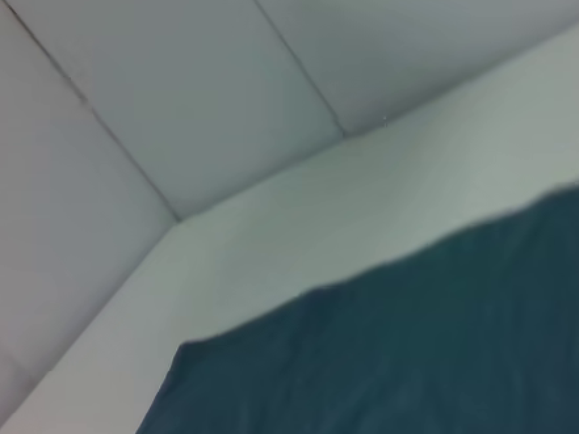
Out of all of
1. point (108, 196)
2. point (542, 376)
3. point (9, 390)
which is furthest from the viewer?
point (108, 196)

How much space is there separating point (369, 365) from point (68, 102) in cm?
85.1

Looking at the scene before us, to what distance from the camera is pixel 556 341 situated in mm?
485

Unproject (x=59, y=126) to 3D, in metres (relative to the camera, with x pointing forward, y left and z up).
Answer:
(1.262, 0.361, 0.143)

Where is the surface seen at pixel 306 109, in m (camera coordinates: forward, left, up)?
(1.149, -0.025, 0.157)

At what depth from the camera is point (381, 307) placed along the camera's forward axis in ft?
2.169

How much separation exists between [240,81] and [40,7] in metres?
0.335

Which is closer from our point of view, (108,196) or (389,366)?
(389,366)

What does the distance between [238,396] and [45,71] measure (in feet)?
2.523

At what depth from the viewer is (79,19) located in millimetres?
1207

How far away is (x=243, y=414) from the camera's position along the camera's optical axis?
2.163 feet

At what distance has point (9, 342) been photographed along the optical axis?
112.0cm

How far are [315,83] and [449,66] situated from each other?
0.635 ft

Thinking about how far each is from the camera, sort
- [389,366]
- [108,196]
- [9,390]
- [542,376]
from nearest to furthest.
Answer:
[542,376]
[389,366]
[9,390]
[108,196]

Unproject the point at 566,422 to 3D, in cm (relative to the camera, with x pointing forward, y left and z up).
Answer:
(42.3, -14.6, -10.8)

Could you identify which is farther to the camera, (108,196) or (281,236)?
(108,196)

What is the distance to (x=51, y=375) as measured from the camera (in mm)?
1093

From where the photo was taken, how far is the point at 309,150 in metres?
1.186

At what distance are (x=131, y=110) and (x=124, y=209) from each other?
0.531ft

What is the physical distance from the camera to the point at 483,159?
0.782 meters

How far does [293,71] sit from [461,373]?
687 millimetres

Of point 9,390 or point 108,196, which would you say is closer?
point 9,390

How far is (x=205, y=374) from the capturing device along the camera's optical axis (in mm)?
769
